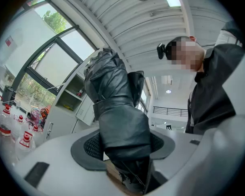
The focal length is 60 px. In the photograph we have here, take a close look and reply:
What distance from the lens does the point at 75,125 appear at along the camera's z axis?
1.930ft

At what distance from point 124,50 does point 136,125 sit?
7.120 feet

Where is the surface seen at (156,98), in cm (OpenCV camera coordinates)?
(358.4, 10.3, 583.8)

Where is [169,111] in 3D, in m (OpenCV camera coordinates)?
(4.308, 1.252, 4.695)

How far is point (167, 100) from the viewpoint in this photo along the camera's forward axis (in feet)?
16.388

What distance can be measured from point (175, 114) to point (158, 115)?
5.451ft

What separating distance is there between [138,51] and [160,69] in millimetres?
932

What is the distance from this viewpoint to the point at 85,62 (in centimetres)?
65.3

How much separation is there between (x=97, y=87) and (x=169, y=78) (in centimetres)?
529.9

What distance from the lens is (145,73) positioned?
6.569 ft

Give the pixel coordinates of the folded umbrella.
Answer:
(116, 101)

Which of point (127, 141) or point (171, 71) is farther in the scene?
point (171, 71)

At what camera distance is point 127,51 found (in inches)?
64.68

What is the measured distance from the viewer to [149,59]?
5.307 feet

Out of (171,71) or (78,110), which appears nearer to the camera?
(78,110)

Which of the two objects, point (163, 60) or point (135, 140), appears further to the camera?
point (163, 60)

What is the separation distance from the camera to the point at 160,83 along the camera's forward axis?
14.798ft

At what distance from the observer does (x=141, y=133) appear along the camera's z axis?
0.257ft
